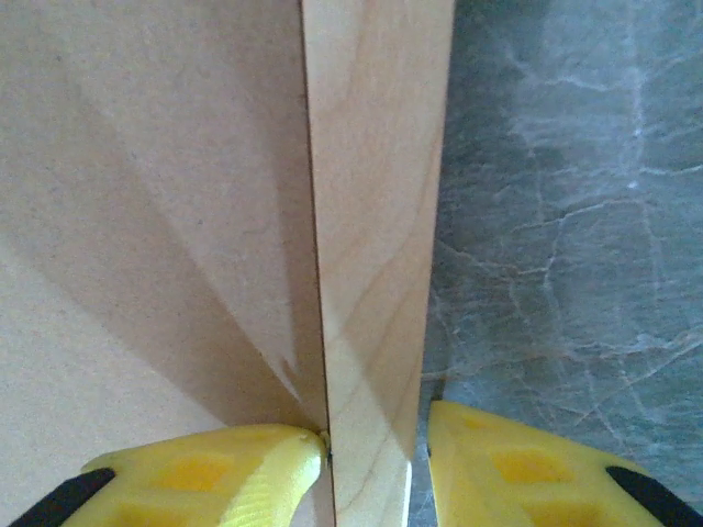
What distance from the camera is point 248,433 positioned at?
0.075 metres

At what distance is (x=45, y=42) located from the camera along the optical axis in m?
0.057

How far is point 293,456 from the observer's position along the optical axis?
3.20 inches

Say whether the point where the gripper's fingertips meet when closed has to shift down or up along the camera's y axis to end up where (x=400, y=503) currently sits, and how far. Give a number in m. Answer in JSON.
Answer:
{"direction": "down", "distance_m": 0.022}

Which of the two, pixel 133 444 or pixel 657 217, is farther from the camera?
pixel 133 444

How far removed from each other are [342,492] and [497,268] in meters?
0.059

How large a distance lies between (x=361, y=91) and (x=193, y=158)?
0.029 m

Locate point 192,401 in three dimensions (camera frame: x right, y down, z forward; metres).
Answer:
(-0.035, 0.030, 0.090)

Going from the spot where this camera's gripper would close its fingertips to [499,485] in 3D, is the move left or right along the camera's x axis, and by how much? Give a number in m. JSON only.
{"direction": "right", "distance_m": 0.020}

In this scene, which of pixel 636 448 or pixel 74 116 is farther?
pixel 636 448

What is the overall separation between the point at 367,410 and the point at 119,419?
5.8 cm

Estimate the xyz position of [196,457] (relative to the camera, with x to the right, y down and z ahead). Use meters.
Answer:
(-0.026, 0.033, 0.070)

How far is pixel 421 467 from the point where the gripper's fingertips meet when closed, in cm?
2.3

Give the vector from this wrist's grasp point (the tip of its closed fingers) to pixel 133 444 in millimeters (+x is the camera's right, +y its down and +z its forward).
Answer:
(-52, 8, 6)

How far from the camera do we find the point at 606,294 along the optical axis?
72 millimetres

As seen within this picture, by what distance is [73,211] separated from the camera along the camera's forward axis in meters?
0.070

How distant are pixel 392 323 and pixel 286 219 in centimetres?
2.5

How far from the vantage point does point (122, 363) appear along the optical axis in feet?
0.285

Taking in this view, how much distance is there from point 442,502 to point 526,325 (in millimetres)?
38

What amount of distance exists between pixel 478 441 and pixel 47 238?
8.1cm

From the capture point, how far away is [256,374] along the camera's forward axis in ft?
0.280

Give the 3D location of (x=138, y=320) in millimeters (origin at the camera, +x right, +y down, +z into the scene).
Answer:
(-41, 11, 81)

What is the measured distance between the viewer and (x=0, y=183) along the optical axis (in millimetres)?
67

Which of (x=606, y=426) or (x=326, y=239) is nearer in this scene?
(x=326, y=239)

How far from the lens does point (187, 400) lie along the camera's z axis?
0.090 m
